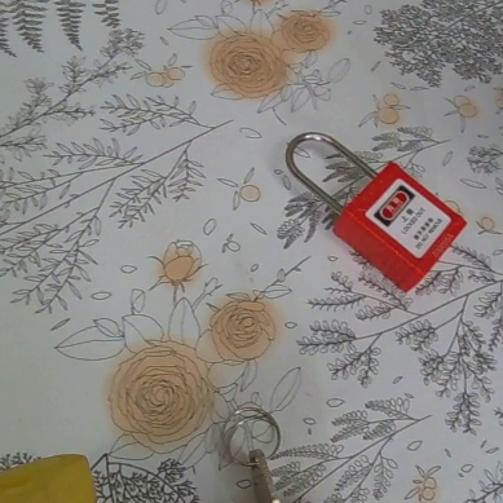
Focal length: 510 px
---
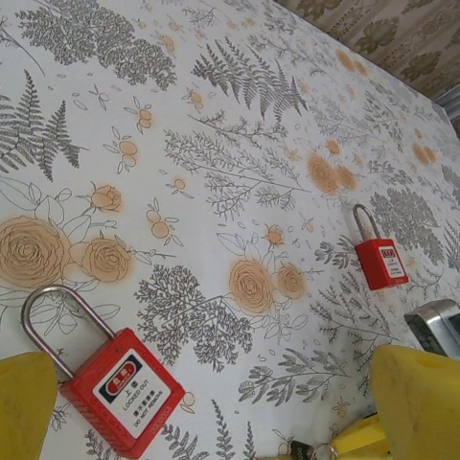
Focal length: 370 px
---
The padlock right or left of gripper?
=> left
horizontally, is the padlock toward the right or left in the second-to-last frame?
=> right
